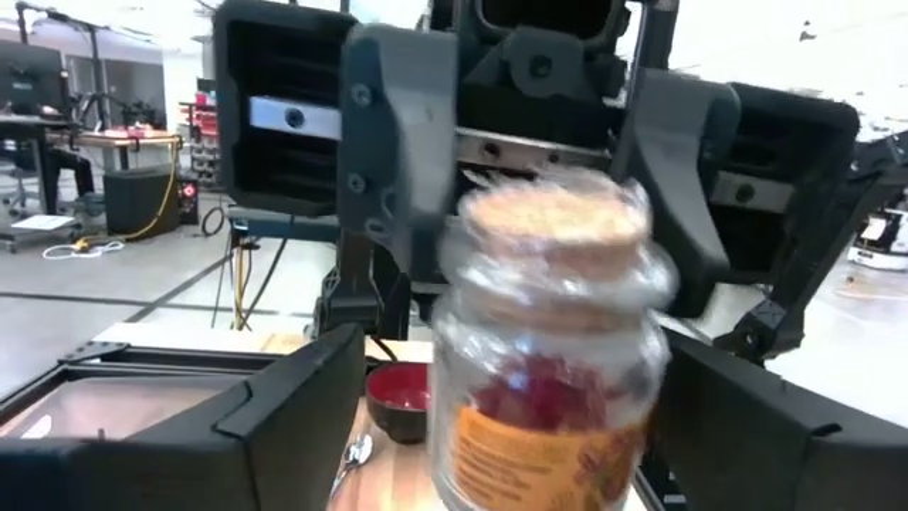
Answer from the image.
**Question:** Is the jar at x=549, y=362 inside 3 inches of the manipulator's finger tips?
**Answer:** yep

